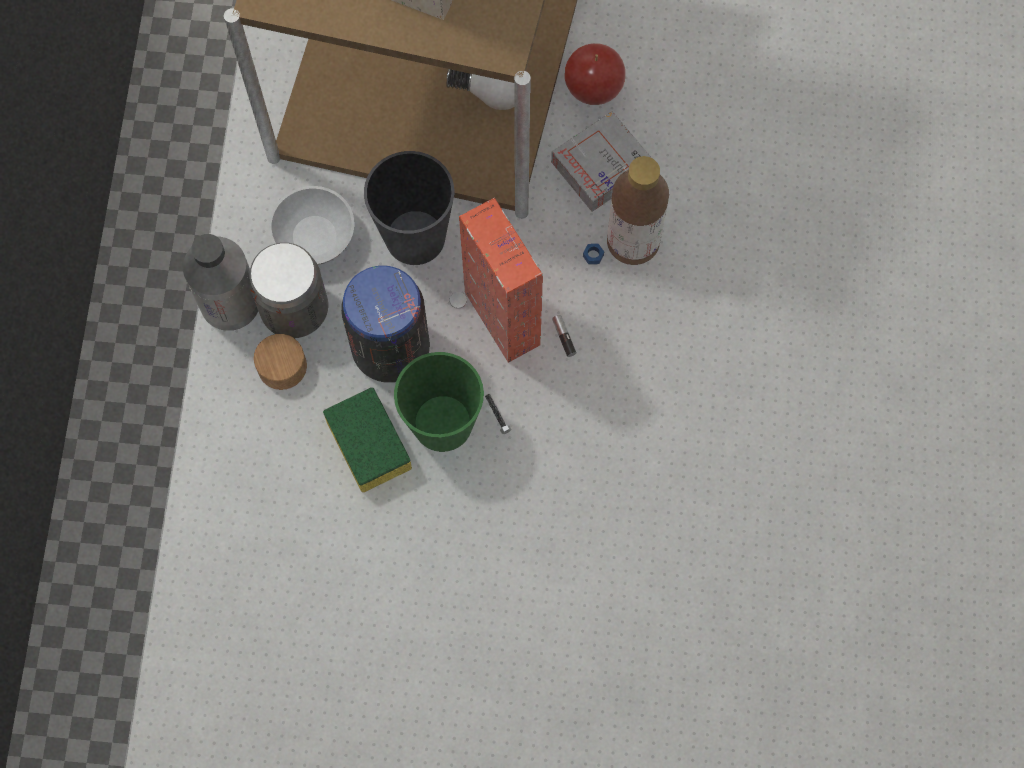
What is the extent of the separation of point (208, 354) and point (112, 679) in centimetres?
77.9

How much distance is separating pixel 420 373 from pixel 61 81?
90.2cm

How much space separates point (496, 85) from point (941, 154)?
47.9cm

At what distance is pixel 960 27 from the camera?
6.257ft

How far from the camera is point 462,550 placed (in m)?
1.72

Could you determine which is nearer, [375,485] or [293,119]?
[375,485]

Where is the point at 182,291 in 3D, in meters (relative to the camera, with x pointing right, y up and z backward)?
(-0.485, 0.136, -2.574)

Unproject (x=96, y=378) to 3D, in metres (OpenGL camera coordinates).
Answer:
(-0.601, 0.008, -2.531)

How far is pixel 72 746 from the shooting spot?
2.36m

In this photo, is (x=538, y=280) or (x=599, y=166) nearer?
(x=538, y=280)

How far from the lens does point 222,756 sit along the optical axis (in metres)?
1.66

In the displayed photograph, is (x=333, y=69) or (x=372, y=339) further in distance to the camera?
(x=333, y=69)

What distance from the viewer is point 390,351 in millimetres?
1685

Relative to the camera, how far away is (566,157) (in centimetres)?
182.8

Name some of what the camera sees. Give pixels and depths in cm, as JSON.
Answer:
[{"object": "bottle", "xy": [220, 282], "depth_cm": 169.5}, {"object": "cup", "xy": [439, 399], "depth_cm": 176.8}]

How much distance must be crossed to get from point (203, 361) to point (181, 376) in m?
0.76

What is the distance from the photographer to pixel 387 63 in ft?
6.17

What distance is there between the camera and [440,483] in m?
1.74
